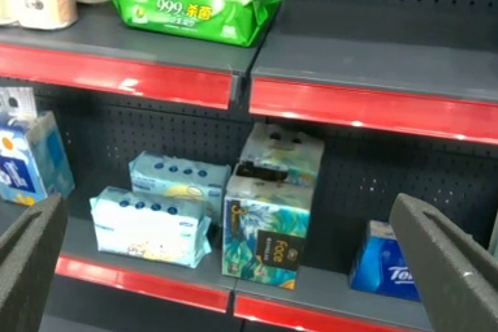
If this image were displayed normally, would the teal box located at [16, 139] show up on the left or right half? left
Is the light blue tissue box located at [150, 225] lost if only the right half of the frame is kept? yes
